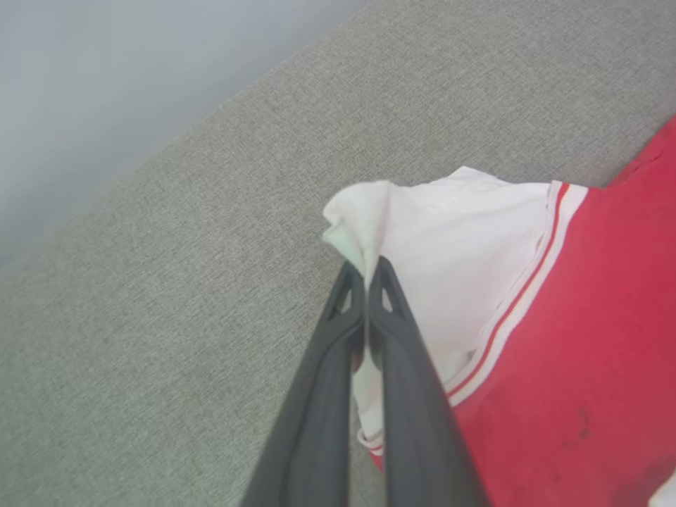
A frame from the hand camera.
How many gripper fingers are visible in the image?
Two fingers.
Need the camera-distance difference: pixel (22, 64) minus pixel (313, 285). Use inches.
Depth difference is 3.2 inches.
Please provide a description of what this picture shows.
A dark gripper reaches toward a red and white piece of fabric with striped trim, which lies on a grey textured surface.
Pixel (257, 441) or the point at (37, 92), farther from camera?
The point at (37, 92) is further away.
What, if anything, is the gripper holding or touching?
The gripper is pinching a fold of white fabric.
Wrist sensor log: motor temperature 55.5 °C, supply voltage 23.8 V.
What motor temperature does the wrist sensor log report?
55.5 °C
